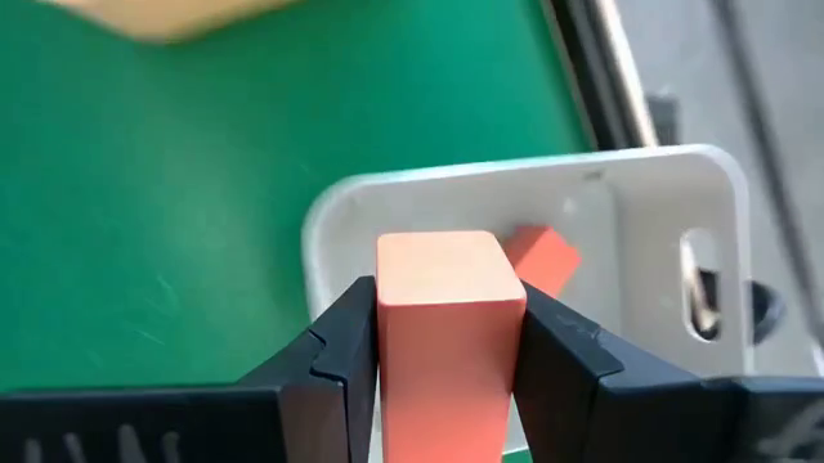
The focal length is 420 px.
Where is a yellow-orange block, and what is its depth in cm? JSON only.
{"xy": [451, 288], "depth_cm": 8.4}
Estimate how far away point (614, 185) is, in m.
0.256
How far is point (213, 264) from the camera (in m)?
0.223
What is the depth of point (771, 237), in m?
1.342
